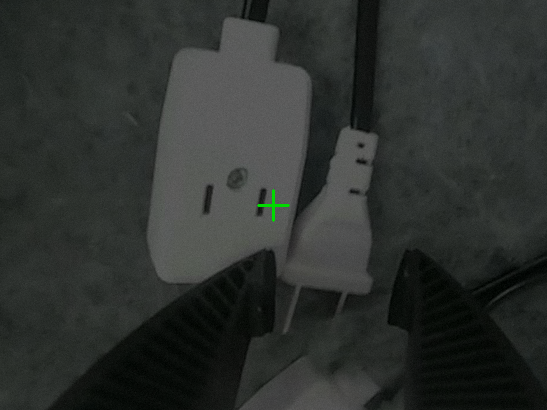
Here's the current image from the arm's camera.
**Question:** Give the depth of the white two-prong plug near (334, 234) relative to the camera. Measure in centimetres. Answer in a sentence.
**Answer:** The camera is 11.8 centimetres from the white two-prong plug near (334, 234).

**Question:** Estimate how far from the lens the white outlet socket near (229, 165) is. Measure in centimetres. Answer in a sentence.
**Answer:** It's 11.0 centimetres away.

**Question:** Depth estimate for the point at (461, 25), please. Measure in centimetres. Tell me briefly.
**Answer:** Approximately 12.3 centimetres.

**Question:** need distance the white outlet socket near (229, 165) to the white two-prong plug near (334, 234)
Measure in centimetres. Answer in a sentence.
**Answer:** It comes to 2.9 centimetres.

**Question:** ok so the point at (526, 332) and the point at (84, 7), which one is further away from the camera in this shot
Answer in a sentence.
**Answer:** The point at (526, 332) is farther.

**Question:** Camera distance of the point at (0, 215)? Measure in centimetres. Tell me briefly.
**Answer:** 13.0 centimetres, roughly.

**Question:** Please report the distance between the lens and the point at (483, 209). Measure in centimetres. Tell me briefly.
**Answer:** Roughly 13.4 centimetres from the viewpoint.

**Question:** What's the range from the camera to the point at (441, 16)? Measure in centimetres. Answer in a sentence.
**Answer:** It's roughly 12.2 centimetres from the lens.

